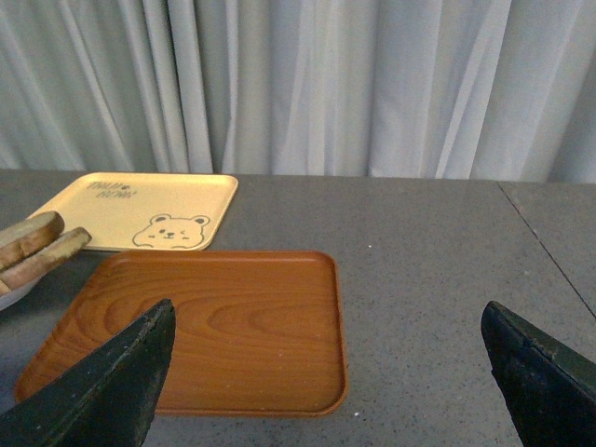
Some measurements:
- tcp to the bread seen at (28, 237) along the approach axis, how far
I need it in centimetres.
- 25.1 cm
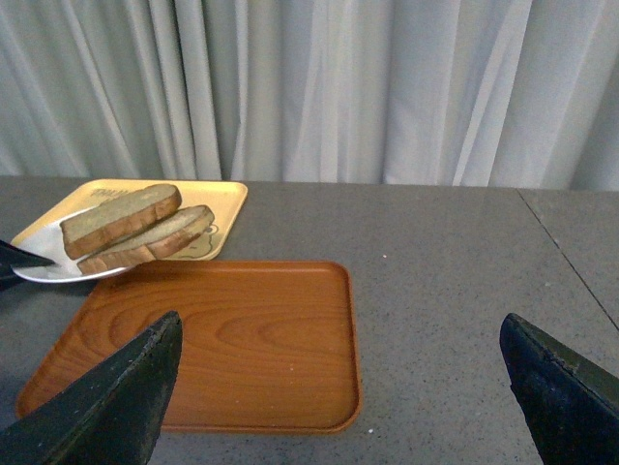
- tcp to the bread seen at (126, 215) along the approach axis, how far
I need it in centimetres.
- 30.5 cm
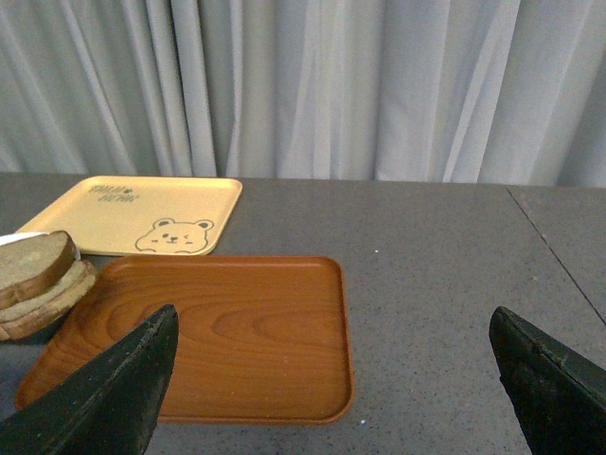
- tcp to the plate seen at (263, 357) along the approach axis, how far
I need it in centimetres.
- 18.6 cm
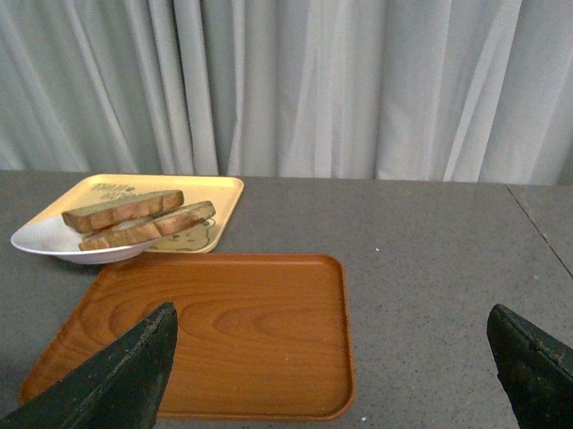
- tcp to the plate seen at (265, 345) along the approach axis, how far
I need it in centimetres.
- 19.8 cm
